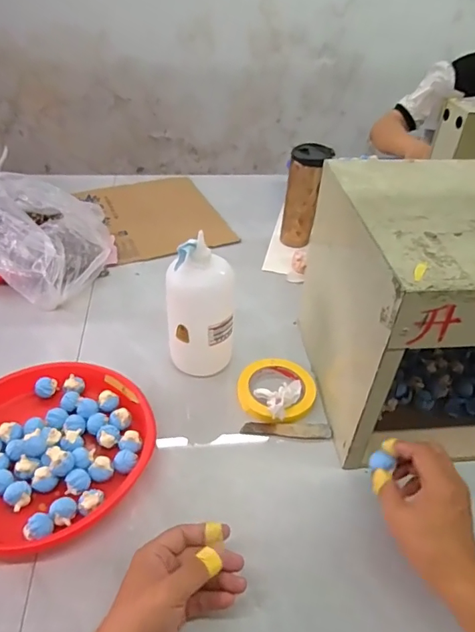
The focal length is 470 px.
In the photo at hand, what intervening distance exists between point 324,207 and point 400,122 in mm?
708

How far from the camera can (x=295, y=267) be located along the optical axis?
876mm

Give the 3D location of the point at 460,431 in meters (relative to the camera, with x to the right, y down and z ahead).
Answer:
(0.294, 0.152, 0.615)

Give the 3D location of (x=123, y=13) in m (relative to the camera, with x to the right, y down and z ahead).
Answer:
(-0.457, -1.215, 1.873)

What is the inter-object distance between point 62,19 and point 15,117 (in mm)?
435

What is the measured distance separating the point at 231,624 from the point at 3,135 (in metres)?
2.127

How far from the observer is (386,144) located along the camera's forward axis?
1.195 meters

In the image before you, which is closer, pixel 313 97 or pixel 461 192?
pixel 461 192

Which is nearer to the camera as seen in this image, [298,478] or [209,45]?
[298,478]

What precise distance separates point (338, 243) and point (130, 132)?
1.765 metres

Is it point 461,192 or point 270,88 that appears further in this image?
point 270,88

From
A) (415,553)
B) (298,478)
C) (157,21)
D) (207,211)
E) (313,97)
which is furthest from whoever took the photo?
(313,97)

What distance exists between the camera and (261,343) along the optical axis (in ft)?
2.462

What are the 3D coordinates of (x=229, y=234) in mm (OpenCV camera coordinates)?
(-18, -173, 988)

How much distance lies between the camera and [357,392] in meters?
0.517

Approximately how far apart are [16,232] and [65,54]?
1.534 m

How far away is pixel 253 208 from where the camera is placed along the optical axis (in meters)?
1.137

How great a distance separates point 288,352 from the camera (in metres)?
0.742

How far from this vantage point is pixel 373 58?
2.006m

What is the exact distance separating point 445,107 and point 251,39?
1.353m

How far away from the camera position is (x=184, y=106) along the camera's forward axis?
6.703 feet

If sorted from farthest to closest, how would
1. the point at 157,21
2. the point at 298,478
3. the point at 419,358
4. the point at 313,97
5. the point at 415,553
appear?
the point at 313,97 > the point at 157,21 > the point at 419,358 > the point at 298,478 > the point at 415,553

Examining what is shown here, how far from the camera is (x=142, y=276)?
2.838 ft
